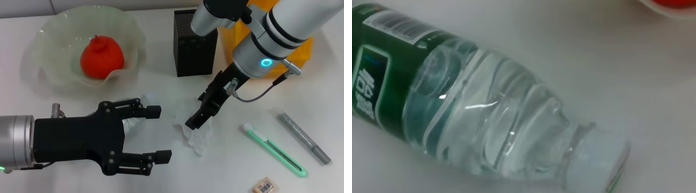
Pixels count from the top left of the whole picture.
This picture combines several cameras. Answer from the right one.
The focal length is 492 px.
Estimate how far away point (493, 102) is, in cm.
22.0
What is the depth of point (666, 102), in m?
0.259
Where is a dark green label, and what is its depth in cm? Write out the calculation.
Location: (406, 81)
Edge pixels: (354, 114), (400, 14)
Span in pixels = sqrt((400 - 354)^2 + (114 - 14)^2) = 110 px
Actual span: about 5.5 cm
Distance = focal length * actual span / span in pixels = 492 * 5.5 / 110 = 24.6 cm
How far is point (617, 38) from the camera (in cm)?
28.0
